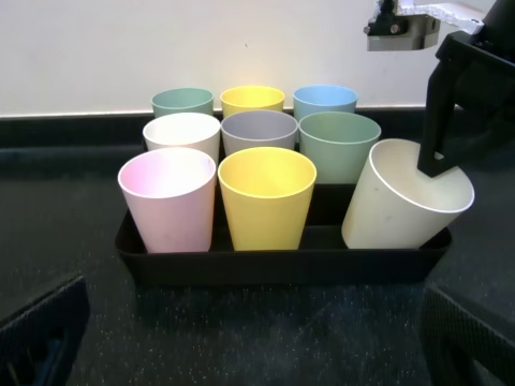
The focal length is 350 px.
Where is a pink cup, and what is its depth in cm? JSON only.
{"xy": [167, 178], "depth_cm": 33.0}
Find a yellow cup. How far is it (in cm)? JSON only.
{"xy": [267, 175], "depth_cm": 33.7}
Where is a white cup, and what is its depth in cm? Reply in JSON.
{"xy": [181, 129], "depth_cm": 39.7}
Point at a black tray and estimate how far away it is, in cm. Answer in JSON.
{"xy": [322, 263], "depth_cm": 28.6}
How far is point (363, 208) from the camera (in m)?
0.287
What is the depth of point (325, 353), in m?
0.252
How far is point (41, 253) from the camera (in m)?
0.351
